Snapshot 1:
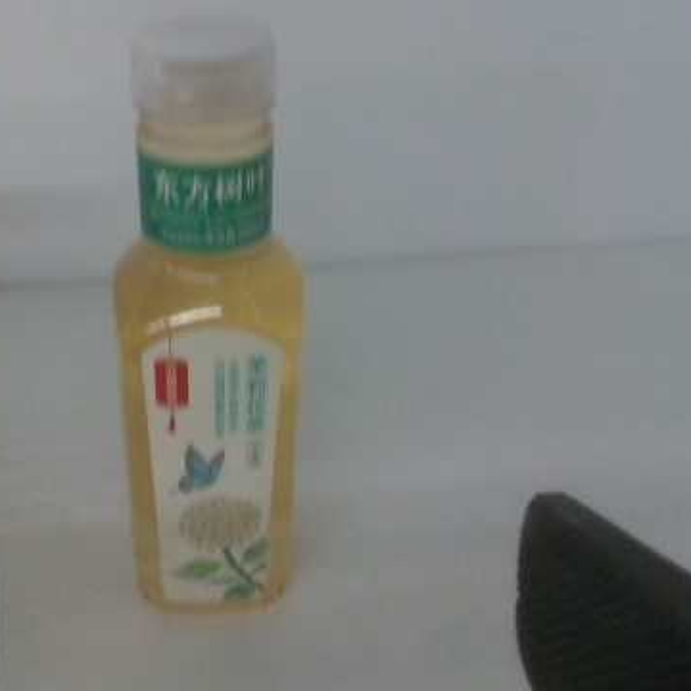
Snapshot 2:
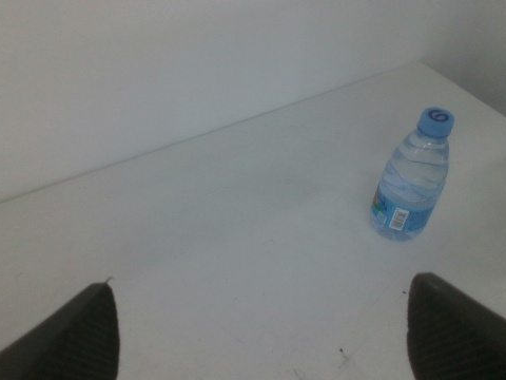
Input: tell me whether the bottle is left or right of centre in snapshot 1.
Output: left
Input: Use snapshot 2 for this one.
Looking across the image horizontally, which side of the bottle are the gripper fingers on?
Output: left
